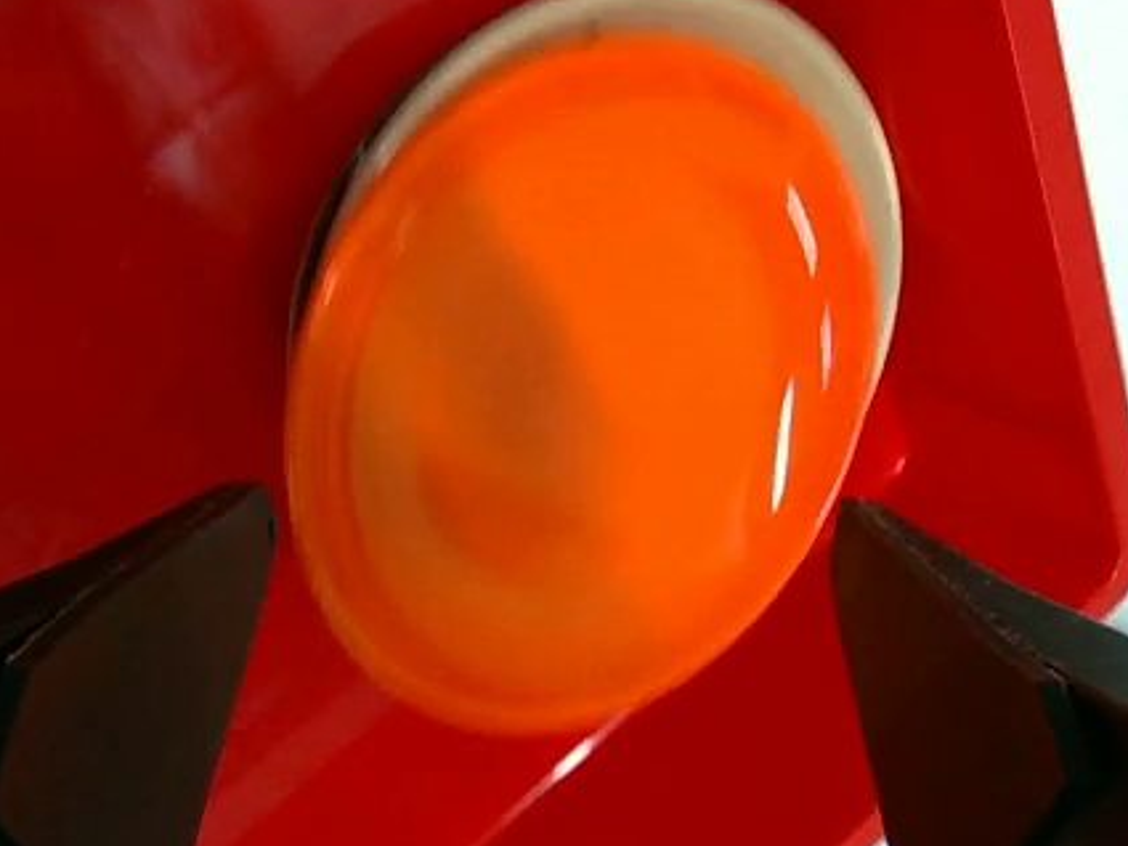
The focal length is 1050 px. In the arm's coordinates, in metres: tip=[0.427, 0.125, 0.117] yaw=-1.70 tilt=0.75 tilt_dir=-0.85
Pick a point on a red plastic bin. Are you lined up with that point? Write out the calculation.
Red plastic bin: pixel (83, 11)
Spot straight below the gripper: (395, 399)
Offset right in the picture ≈ -0.039 m
Offset up in the picture ≈ 0.069 m
Picture right, in the arm's axes = (cos(yaw), sin(yaw)) = (cos(-1.70), sin(-1.70)) = (-0.129, -0.992)
Picture up, in the arm's axes = (-sin(yaw), cos(yaw)) = (0.992, -0.129)
Move = offset right × picture right + offset up × picture up = -0.039 × (-0.129, -0.992) + 0.069 × (0.992, -0.129) = (0.073, 0.030) m
Goal = tip + move = (0.427, 0.125) + (0.073, 0.030) = (0.500, 0.155) m
Length of the move = √(0.073² + 0.030²) = 0.079 m
Lined up (within 0.02 m)? 0.079 ≥ 0.02, so no
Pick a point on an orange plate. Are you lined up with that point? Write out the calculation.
Orange plate: pixel (582, 364)
Spot straight below the gripper: (395, 399)
Offset right in the picture ≈ 0.041 m
Offset up in the picture ≈ 0.000 m
Picture right, in the arm's axes = (cos(yaw), sin(yaw)) = (cos(-1.70), sin(-1.70)) = (-0.129, -0.992)
Picture up, in the arm's axes = (-sin(yaw), cos(yaw)) = (0.992, -0.129)
Move = offset right × picture right + offset up × picture up = 0.041 × (-0.129, -0.992) + 0.000 × (0.992, -0.129) = (-0.005, -0.041) m
Goal = tip + move = (0.427, 0.125) + (-0.005, -0.041) = (0.422, 0.084) m
Length of the move = √((-0.005)² + (-0.041)²) = 0.041 m
Lined up (within 0.02 m)? 0.041 ≥ 0.02, so no
